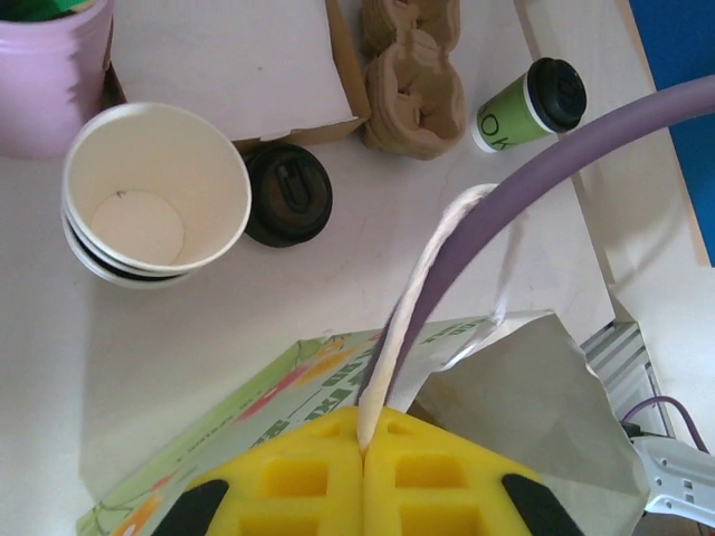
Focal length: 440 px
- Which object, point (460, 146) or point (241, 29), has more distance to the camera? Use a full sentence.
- Of point (460, 146) and point (241, 29), the more distant from the viewpoint is point (460, 146).
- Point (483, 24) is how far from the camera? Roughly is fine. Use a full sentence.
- From where the picture was taken, point (483, 24) is about 63 centimeters away.
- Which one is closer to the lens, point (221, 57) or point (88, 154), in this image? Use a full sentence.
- Measured from the camera, the closer of point (221, 57) and point (88, 154) is point (88, 154).
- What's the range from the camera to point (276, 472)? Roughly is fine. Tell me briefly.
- The depth at point (276, 472) is 7 centimeters.
